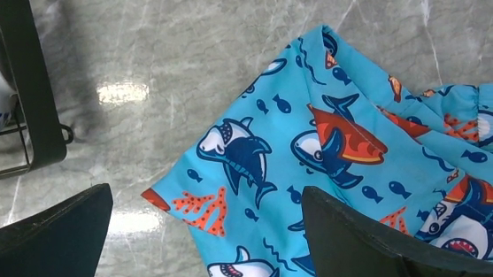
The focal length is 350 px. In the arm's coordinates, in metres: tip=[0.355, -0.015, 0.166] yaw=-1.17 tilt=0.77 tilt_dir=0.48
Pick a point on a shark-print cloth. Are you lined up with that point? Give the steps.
Shark-print cloth: pixel (325, 120)
Going straight down, the gripper lands at: (222, 156)
Offset right in the picture ≈ 0.077 m
Offset up in the picture ≈ 0.028 m
Picture right, in the arm's axes = (cos(yaw), sin(yaw)) = (cos(-1.17), sin(-1.17)) = (0.390, -0.921)
Picture up, in the arm's axes = (-sin(yaw), cos(yaw)) = (0.921, 0.390)
Move = offset right * picture right + offset up * picture up = 0.077 * (0.390, -0.921) + 0.028 * (0.921, 0.390) = (0.056, -0.060) m
Target = tip + move = (0.355, -0.015) + (0.056, -0.060) = (0.411, -0.075) m
Distance to move = sqrt(0.056^2 + (-0.060)^2) = 0.082 m
Lined up (within 0.02 m)? 0.082 >= 0.02, so no
